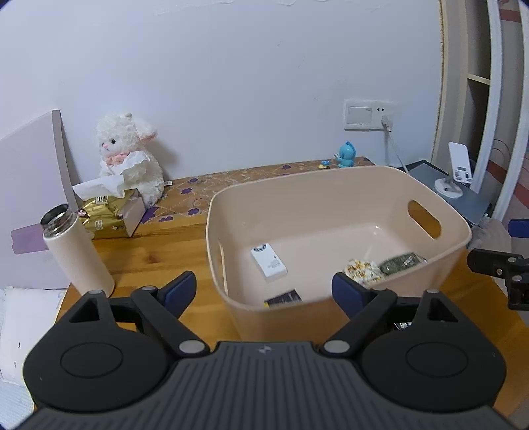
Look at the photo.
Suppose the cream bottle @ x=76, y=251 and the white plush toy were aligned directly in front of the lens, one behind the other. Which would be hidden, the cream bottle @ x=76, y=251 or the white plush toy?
The white plush toy.
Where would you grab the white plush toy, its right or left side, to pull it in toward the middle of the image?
Right.
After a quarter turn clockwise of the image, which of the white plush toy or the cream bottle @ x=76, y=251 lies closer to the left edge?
The cream bottle.
